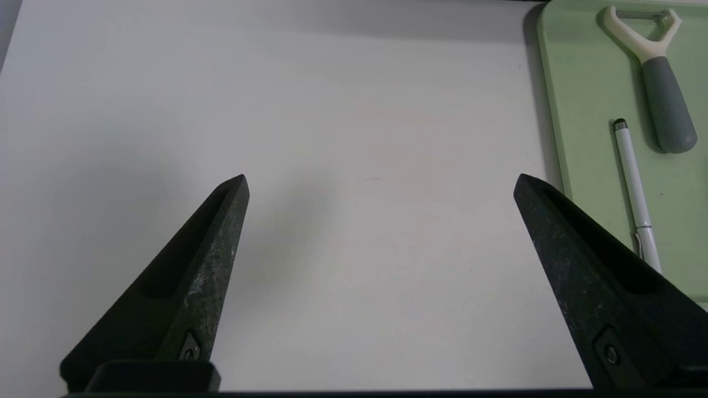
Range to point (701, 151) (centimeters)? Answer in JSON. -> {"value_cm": 29.8}
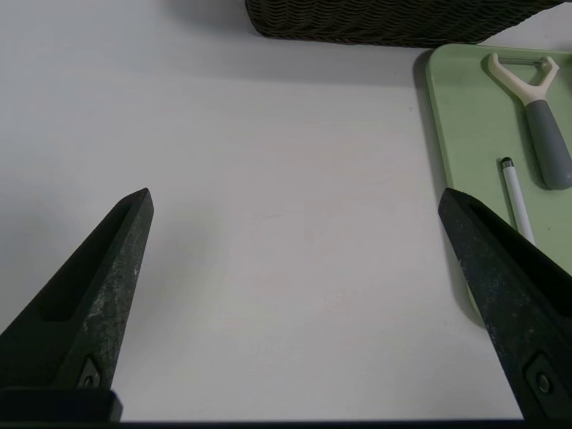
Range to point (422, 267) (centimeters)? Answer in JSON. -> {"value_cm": 30.6}
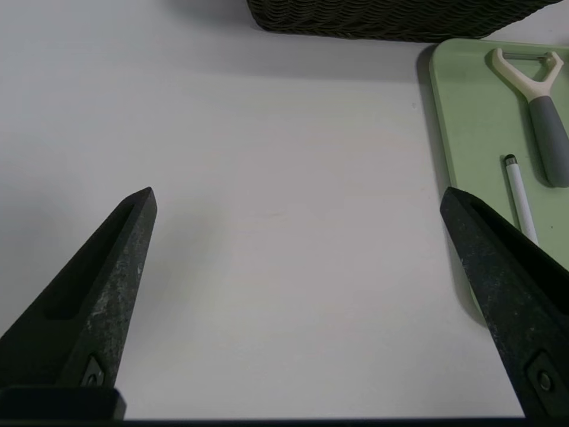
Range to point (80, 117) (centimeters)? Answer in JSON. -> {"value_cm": 29.7}
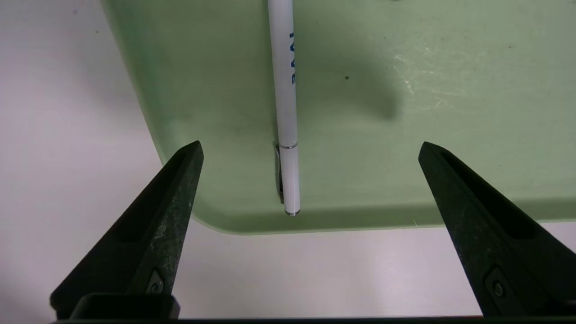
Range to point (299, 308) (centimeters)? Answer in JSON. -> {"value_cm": 25.0}
